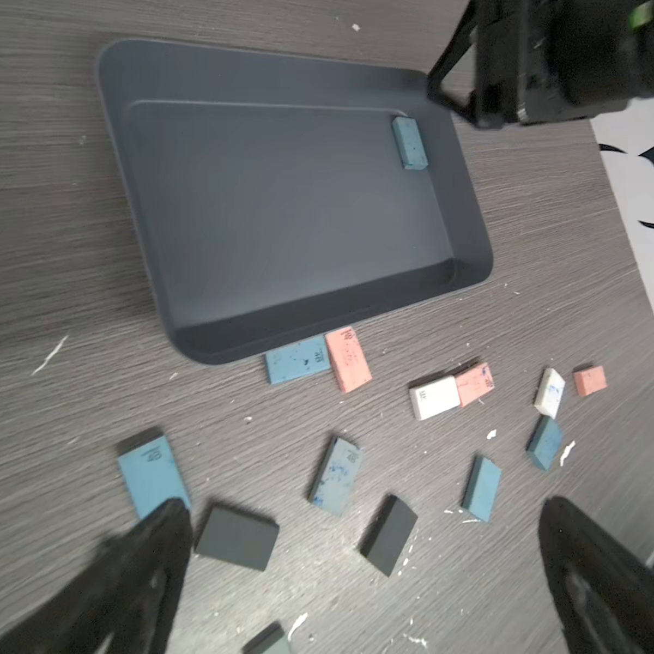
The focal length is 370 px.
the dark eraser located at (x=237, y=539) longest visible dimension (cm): 4.4
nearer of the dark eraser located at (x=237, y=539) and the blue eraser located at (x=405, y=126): dark eraser
